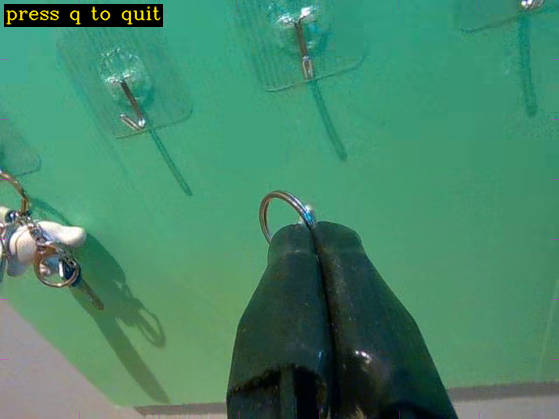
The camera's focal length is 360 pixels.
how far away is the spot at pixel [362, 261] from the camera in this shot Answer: 7.7cm
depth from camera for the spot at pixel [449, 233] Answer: 20.5cm
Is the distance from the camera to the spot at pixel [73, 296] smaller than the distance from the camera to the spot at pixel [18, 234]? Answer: no
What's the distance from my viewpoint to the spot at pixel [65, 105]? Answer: 17.7cm
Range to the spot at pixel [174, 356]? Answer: 30.0cm
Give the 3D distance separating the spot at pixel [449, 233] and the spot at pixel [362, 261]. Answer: 15.0cm
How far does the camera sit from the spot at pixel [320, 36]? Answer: 15.2cm
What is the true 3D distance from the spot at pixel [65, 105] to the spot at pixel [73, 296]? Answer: 15.0cm
